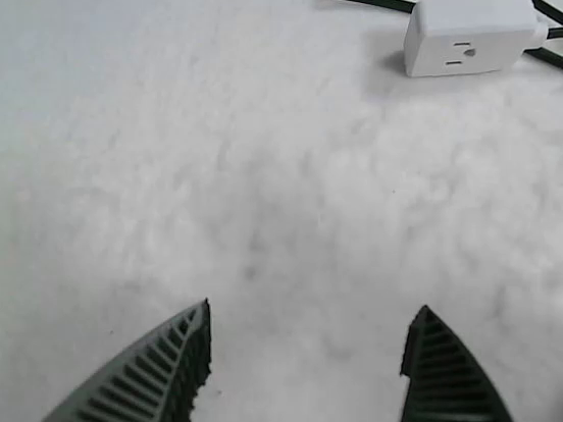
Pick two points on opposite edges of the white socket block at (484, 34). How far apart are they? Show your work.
Physical size ~ 5.4 cm
Edge pixels: (404, 41), (547, 29)
Size in pixels = sqrt((547 - 404)**2 + (41 - 29)**2) = 144 px
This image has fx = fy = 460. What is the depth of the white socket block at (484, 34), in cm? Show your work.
Depth = focal length * physical size / size in pixels = 460 * 5.4 / 144 = 17.2 cm
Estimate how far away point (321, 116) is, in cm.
18.5
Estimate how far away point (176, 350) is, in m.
0.10
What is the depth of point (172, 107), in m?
0.19
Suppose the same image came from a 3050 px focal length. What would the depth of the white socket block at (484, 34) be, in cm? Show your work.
Depth = focal length * physical size / size in pixels = 3050 * 5.4 / 144 = 114.4 cm
